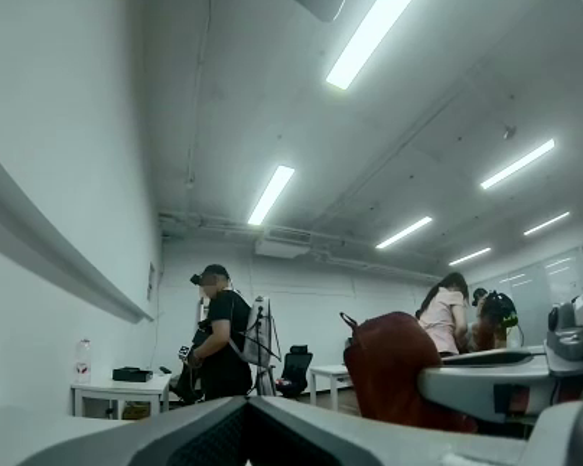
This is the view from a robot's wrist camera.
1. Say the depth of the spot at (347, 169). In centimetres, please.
301.8
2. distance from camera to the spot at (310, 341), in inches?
144.5
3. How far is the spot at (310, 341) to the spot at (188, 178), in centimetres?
331.3
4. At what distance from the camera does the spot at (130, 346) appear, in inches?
66.7
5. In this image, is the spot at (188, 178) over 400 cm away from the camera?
no
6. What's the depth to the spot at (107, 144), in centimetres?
99.7
